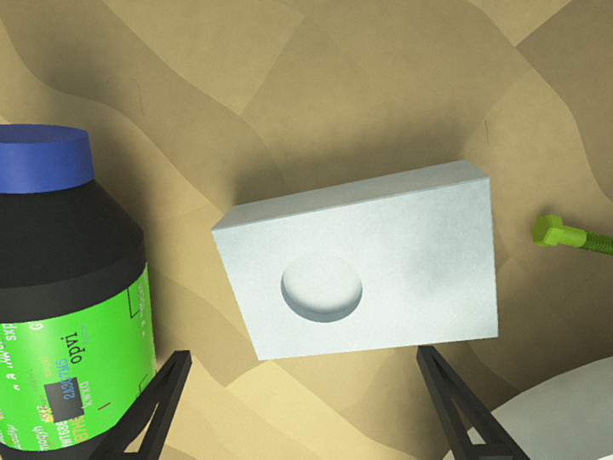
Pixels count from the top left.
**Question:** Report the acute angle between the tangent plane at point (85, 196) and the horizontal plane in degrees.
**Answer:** 88°

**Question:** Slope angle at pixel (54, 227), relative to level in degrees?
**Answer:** 56°

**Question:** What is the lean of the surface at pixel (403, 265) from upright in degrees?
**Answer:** 90°

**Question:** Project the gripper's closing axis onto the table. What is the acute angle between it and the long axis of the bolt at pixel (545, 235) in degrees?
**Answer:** 12°

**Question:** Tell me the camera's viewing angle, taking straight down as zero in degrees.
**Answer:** 24°

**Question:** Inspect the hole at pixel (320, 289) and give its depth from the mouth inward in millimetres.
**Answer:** 5 mm

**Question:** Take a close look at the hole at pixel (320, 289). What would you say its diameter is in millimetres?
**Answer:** 27 mm

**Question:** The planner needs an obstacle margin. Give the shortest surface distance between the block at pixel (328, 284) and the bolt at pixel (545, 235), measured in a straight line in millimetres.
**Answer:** 18 mm

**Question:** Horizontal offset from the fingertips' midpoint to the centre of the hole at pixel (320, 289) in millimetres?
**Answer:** 6 mm

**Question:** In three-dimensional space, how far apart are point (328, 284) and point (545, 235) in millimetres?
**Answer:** 70 mm

